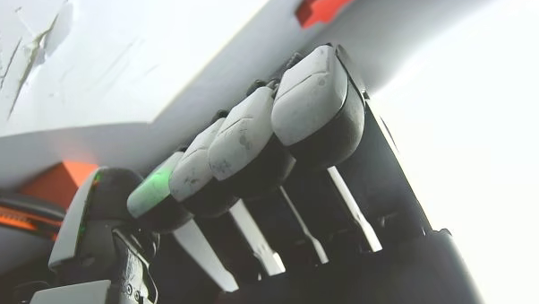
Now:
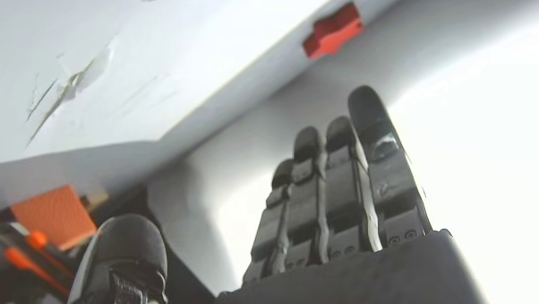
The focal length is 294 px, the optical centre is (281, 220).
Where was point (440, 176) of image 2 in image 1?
[450, 151]
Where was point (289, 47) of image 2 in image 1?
[281, 13]
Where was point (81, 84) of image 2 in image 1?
[48, 46]
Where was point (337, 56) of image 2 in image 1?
[335, 29]
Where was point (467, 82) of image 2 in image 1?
[475, 45]
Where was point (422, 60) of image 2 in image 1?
[424, 25]
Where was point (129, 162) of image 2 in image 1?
[127, 148]
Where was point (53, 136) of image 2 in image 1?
[34, 110]
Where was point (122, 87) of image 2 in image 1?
[96, 53]
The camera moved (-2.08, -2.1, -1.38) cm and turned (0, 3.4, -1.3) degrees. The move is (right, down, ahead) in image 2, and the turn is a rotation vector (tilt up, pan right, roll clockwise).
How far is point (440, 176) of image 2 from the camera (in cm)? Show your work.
Same point in image 1: (450, 151)
Lens distortion: small
With the camera's turn undone = (450, 151) rotated by (0, -3.4, 1.3) degrees = (429, 157)
Parallax in y = 157 - 176 = -19 px
Pixels from centre = 157 - 220 = -63 px
Depth = (focal length · move down - pixels from centre · move ahead) / parallax = (294 · (-2.1) - (-63) · (-1.38)) / (-19) = (-617.4 - 86.94) / (-19) = -704.34 / (-19) = 37.1 cm
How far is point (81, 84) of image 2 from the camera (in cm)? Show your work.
Same point in image 1: (48, 46)
Lens distortion: small
With the camera's turn undone = (48, 46) rotated by (0, -3.4, 1.3) degrees = (22, 31)
Parallax in x = 22 - 81 = -59 px
Pixels from centre = 22 - 281 = -259 px
Depth = (focal length · move right - pixels from centre · move ahead) / parallax = (294 · (-2.08) - (-259) · (-1.38)) / (-59) = (-611.52 - 357.42) / (-59) = -968.94 / (-59) = 16.4 cm
